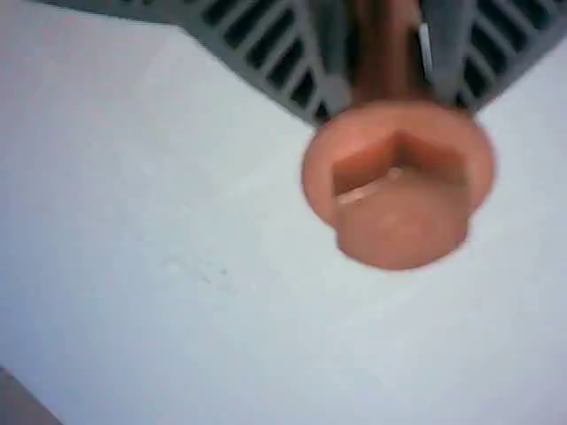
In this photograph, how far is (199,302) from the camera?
0.790 ft

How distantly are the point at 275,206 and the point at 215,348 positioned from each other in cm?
10.0

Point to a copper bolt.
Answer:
[397, 190]

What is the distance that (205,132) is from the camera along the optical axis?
28.9 centimetres

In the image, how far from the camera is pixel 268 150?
0.970 feet

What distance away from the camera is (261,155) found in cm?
29.2

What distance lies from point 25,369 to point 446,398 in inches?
9.55

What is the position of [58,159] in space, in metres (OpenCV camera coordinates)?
(-0.137, -0.030, 0.256)

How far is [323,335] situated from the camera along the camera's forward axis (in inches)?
9.80

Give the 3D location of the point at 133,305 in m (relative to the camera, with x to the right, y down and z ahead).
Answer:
(-0.080, 0.056, 0.231)

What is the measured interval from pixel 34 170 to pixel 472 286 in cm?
29.9

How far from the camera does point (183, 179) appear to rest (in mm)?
271

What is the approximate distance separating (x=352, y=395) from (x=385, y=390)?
2.2 centimetres

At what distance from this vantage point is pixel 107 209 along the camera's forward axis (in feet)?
0.825

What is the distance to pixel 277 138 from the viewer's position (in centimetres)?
30.2
